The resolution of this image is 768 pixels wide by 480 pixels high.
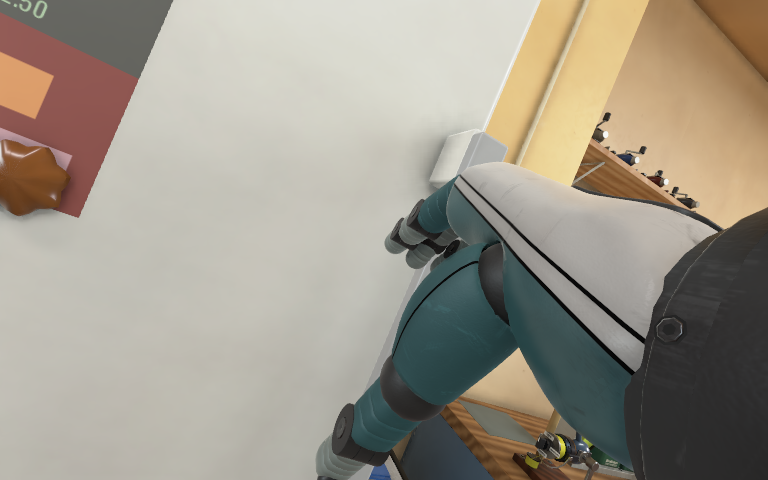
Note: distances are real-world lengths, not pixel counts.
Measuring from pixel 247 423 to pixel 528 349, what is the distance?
0.353 m

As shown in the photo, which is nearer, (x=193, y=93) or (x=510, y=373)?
(x=193, y=93)

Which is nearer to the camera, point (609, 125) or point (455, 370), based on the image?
point (455, 370)

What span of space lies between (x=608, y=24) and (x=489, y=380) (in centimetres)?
120.6

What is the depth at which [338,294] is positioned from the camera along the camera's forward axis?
0.360 metres

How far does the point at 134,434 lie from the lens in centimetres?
31.5

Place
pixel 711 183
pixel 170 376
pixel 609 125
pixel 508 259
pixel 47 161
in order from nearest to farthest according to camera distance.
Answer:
pixel 508 259 < pixel 47 161 < pixel 170 376 < pixel 609 125 < pixel 711 183

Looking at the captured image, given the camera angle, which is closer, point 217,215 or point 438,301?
point 438,301

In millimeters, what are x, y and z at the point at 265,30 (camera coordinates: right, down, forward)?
(-101, -178, 307)

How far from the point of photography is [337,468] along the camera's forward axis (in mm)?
131

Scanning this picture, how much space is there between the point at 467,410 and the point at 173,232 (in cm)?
117.8

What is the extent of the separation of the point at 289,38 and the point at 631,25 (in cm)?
109.6

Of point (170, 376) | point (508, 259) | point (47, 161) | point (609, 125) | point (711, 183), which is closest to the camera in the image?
point (508, 259)

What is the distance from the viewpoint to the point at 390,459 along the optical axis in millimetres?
1050

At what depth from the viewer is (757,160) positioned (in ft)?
5.766

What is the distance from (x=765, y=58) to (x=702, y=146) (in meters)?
0.463

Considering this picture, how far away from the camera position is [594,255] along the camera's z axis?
63 millimetres

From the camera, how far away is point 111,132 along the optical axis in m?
0.280

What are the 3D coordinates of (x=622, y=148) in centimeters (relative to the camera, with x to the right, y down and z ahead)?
(96.1, -36.9, 145.2)

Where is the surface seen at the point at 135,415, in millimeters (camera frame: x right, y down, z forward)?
(-216, 152, 313)

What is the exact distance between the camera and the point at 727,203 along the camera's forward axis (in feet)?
5.657

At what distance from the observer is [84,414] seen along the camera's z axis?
300mm

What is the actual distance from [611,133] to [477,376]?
65.06 inches
